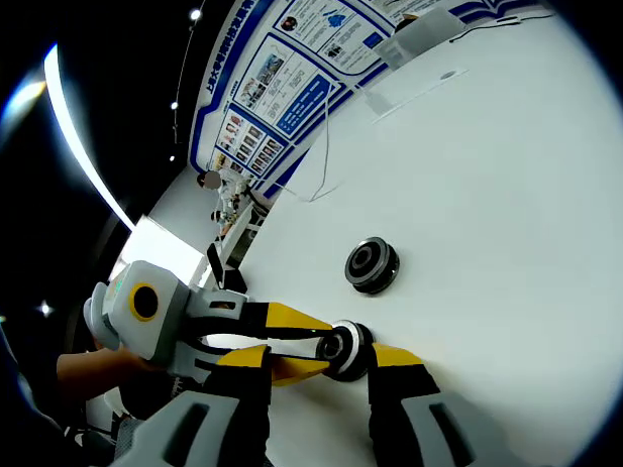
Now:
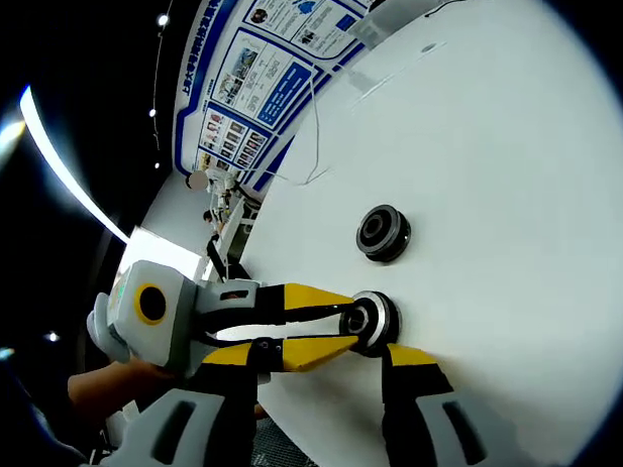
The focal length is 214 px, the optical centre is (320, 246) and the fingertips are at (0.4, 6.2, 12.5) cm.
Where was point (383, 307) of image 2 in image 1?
[358, 338]
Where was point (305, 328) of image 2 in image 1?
[285, 346]
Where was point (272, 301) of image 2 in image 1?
[255, 316]
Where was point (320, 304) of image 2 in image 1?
[300, 326]
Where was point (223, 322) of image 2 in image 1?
[210, 328]
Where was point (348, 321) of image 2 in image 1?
[325, 346]
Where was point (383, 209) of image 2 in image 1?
[374, 241]
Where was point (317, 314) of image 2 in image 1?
[296, 335]
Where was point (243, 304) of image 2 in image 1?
[230, 315]
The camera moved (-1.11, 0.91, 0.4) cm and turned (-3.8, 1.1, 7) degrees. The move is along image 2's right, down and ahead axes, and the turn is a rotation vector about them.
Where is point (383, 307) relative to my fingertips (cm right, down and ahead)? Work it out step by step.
In image 1: (358, 338)
Lens distortion: small
With the camera's turn undone = (358, 338) rotated by (3.8, -1.1, -7) degrees = (363, 317)
Shift in x = 363 - 383 = -20 px
Pixels from centre = 363 - 320 = 43 px
Depth = (focal length · move right - pixels from centre · move ahead) / shift = (214 · (-1.11) - 43 · 0.4) / (-20) = (-237.54 - 17.2) / (-20) = -254.74 / (-20) = 12.7 cm
Right of the camera ≈ 4.1 cm
Down from the camera ≈ 3.8 cm
Offset = (right, down, depth) - fingertips = (4.1, 3.8, 12.7) - (0.4, 6.2, 12.5) = (3.7, -2.4, 0.2) cm
Between the fingers? no
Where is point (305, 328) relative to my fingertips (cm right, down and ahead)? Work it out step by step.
In image 1: (285, 346)
Lens distortion: too large to triangulate
Estimated depth ≈ 21.0 cm
Right of the camera ≈ -1.5 cm
Down from the camera ≈ 8.4 cm
Offset = (right, down, depth) - fingertips = (-1.5, 8.4, 21.0) - (0.4, 6.2, 12.5) = (-1.9, 2.2, 8.5) cm
Between the fingers? no
